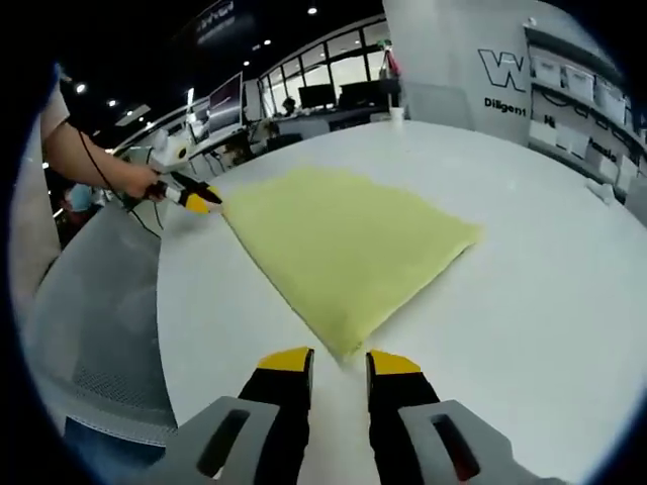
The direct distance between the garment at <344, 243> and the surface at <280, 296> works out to ninety millimetres.
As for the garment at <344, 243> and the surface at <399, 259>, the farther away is the garment at <344, 243>.
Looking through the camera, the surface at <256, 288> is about two hundred eight millimetres away.
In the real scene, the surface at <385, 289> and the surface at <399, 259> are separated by thirty-nine millimetres, point to point.
